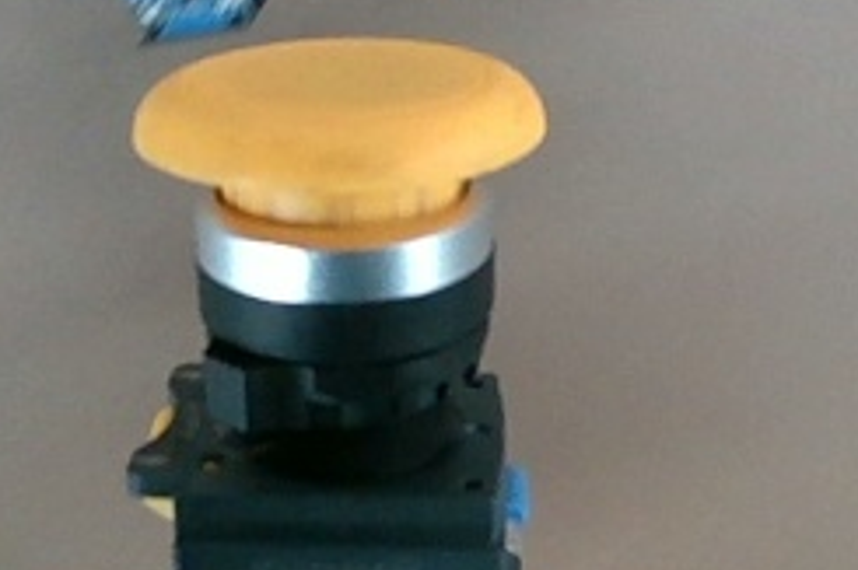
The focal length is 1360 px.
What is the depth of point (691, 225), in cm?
41.1
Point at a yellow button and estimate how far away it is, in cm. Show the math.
Position in the image: (334, 127)
Edge pixels: (134, 132), (541, 132)
Apparent span = 541 - 134 = 407 px
Real span ~ 4.0 cm
Depth = focal length * real span / apparent span = 1360 * 4.0 / 407 = 13.4 cm
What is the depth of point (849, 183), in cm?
40.2
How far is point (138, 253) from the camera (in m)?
0.431
